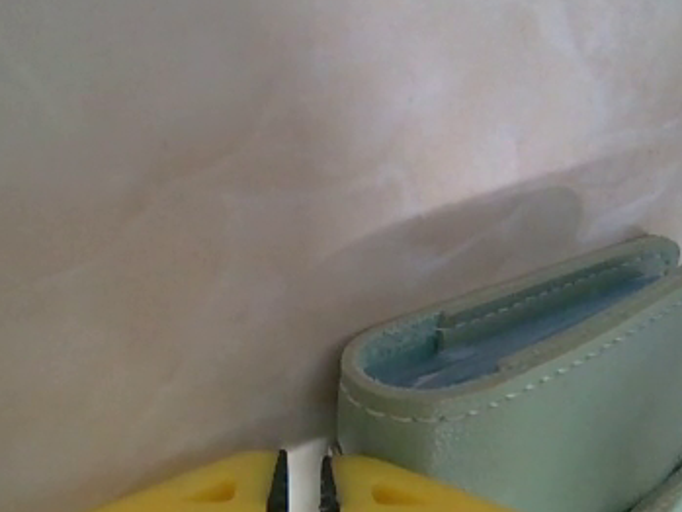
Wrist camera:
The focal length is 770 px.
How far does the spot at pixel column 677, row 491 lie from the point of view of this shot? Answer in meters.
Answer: 0.141
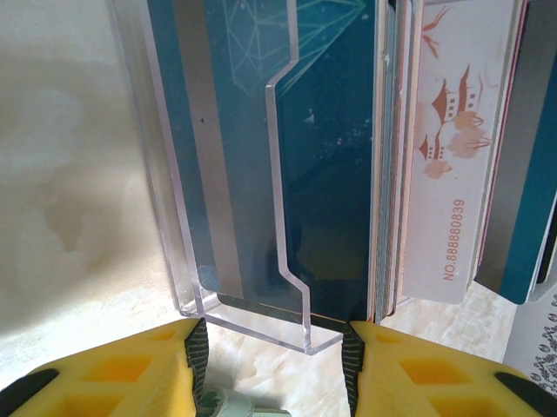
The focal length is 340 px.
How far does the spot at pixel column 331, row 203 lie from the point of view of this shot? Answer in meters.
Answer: 0.081
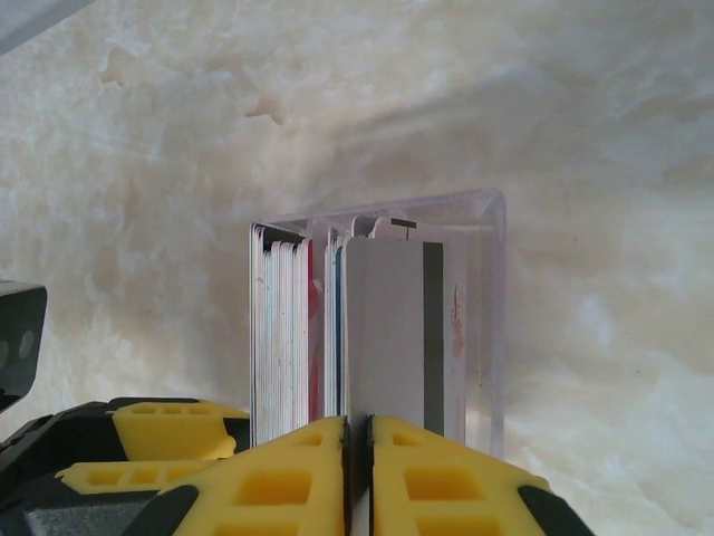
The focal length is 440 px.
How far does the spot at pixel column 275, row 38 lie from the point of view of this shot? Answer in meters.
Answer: 0.228
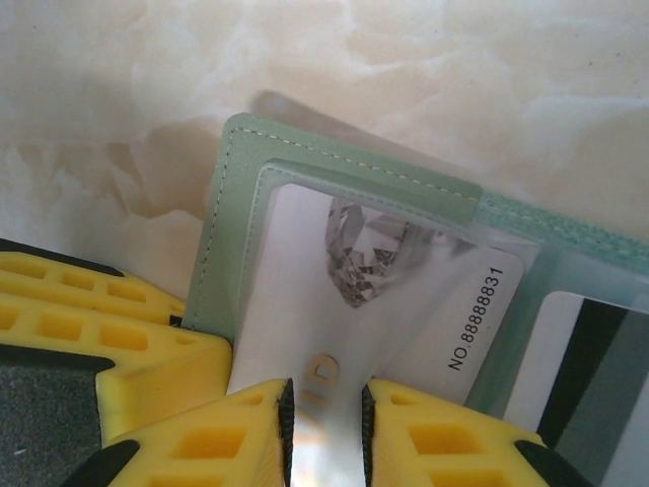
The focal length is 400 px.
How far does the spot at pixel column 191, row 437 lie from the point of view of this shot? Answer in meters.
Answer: 0.070
